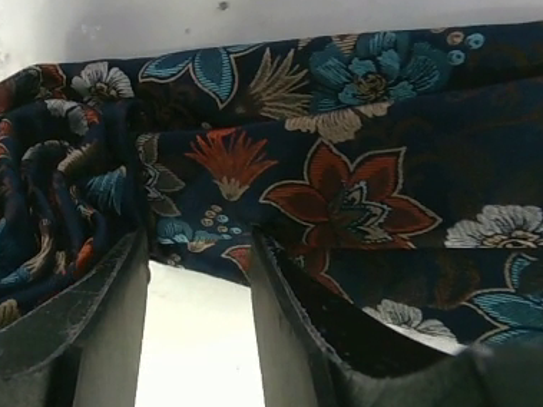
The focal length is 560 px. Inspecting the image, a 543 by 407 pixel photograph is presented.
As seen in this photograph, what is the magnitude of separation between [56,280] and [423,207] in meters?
0.07

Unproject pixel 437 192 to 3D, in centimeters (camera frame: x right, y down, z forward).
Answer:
(3.2, -0.2, 11.4)

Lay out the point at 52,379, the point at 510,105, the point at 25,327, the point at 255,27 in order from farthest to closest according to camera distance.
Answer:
the point at 255,27 → the point at 510,105 → the point at 25,327 → the point at 52,379

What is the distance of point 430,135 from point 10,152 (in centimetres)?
9.5

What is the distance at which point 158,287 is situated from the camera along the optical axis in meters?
0.18

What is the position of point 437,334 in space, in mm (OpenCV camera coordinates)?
(37, 29, 134)

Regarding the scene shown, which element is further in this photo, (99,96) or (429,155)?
(99,96)

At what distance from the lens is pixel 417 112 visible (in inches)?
4.34

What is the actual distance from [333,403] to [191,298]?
0.12 m

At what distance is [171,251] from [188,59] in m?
0.05

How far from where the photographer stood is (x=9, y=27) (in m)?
0.16

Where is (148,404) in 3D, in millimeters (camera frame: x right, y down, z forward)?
(-48, 79, 220)

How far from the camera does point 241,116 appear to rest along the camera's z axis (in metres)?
0.13

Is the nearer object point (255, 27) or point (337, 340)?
point (337, 340)

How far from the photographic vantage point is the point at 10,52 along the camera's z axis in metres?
0.17

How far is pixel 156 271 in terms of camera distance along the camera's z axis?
0.18 meters

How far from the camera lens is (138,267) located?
13.5cm

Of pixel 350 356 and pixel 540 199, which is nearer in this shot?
pixel 350 356

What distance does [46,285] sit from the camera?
4.20 inches

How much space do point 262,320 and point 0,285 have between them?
60mm

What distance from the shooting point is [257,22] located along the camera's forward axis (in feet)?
0.41

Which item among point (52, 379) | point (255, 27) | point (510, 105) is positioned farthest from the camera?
point (255, 27)

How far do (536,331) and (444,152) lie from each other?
43mm
